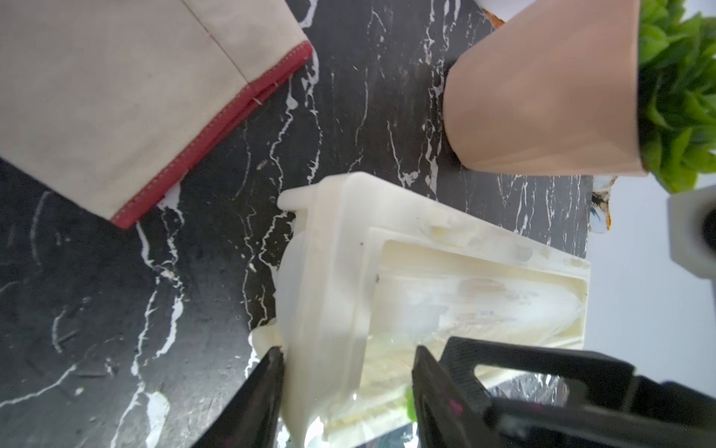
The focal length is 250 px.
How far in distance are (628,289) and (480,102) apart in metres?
0.628

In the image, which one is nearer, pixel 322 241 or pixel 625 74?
pixel 322 241

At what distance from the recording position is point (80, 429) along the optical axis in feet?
0.341

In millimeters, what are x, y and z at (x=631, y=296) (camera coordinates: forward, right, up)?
(520, 586, -151)

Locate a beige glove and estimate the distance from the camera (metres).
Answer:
(116, 97), 0.099 metres

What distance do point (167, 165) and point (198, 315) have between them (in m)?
0.070

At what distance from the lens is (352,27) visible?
171 mm

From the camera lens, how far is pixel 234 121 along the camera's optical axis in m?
0.128

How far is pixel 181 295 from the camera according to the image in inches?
4.80

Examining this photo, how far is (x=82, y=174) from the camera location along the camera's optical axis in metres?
0.095

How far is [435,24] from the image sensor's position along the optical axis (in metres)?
0.221

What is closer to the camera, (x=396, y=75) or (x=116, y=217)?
(x=116, y=217)

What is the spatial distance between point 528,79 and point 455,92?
0.060 metres

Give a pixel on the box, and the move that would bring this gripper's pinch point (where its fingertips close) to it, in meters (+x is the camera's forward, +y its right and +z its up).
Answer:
[341, 252], offset (-0.014, -0.003, 0.040)

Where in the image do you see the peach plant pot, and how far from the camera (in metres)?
(542, 90), 0.156 metres

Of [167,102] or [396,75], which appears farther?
[396,75]

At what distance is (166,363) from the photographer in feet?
0.393

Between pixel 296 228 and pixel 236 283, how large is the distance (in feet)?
0.140

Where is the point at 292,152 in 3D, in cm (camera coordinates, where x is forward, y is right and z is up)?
(15.1, -3.5, 3.8)

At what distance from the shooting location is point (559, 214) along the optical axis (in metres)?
0.439
